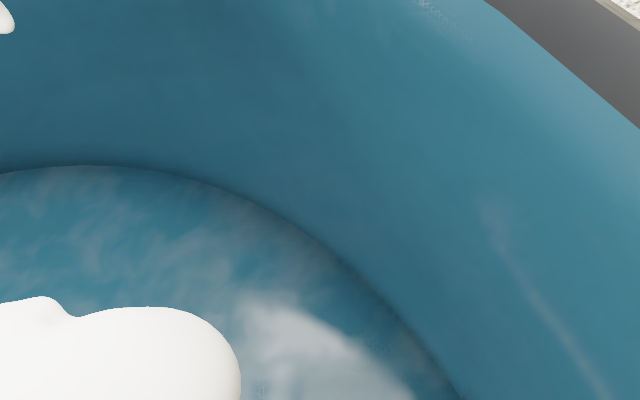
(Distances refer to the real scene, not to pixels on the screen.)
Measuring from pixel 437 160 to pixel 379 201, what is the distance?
0.087 meters

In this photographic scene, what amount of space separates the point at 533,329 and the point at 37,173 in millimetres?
513

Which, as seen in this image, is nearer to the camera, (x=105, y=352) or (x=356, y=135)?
(x=105, y=352)

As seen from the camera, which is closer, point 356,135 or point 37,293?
point 356,135

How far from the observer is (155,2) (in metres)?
0.284

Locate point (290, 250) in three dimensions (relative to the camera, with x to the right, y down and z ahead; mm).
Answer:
(-22, 38, 409)

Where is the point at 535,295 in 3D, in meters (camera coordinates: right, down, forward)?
(0.051, 0.022, 0.128)

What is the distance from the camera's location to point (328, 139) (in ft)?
0.801

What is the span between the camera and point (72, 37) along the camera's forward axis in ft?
1.206

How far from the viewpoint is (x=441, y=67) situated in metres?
0.117

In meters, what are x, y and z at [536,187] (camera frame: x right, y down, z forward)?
(0.040, -0.002, 0.102)

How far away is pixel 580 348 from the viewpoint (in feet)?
0.377

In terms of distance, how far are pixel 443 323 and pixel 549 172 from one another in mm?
174

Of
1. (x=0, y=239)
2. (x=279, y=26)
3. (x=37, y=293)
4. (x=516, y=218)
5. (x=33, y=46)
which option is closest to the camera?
(x=516, y=218)

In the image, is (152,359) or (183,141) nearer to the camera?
(152,359)

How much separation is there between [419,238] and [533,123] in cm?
12.1

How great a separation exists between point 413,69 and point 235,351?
0.286 m

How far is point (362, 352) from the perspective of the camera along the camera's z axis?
0.350 meters

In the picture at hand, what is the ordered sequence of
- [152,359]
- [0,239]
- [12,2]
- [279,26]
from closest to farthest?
1. [152,359]
2. [279,26]
3. [12,2]
4. [0,239]

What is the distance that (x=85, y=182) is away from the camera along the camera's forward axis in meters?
0.506

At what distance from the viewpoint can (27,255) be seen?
0.469 m

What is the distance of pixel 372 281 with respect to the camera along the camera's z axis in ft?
1.175

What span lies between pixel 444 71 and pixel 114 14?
26.6 cm
